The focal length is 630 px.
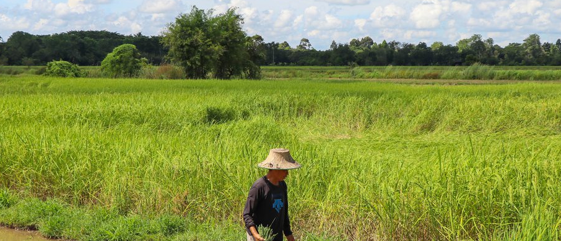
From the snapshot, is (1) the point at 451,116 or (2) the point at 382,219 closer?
(2) the point at 382,219

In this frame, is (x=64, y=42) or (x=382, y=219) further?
(x=64, y=42)

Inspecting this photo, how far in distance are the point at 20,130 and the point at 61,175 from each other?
2.79 metres

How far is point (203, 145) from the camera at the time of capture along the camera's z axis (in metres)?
9.49

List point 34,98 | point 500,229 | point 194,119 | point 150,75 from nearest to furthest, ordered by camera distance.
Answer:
point 500,229, point 194,119, point 34,98, point 150,75

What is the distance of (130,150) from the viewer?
28.4 feet

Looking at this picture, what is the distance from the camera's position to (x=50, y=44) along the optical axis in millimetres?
78434

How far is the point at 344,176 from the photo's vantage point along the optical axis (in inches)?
274

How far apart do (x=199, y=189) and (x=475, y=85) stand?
854 inches

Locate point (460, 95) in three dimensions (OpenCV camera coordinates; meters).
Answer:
(5.72, -0.81, 20.00)

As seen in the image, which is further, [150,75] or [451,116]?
[150,75]

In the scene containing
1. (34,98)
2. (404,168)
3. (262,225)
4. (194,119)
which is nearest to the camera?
(262,225)

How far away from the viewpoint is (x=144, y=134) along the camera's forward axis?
38.2 ft

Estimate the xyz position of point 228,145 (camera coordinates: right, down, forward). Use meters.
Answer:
(-0.77, 0.37, 9.14)

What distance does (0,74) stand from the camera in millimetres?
47891

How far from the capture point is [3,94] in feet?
67.0

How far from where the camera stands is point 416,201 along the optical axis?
624 centimetres

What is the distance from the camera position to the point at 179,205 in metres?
7.23

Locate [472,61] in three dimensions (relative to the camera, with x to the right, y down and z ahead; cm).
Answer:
(2366, -725, 7741)

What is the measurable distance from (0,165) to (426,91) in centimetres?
1556

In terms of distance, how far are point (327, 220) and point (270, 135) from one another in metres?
5.43

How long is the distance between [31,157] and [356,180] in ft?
15.7

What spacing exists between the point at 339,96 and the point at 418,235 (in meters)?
12.8
